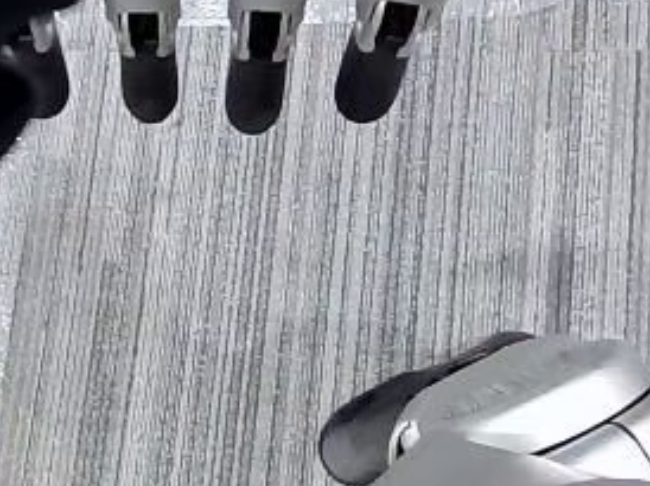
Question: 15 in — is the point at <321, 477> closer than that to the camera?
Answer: no

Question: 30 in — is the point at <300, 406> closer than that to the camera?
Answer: yes

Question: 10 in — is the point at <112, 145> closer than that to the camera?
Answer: no

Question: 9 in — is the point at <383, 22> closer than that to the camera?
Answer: yes

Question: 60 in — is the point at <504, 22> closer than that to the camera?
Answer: yes

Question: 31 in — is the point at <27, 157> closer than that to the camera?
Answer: yes

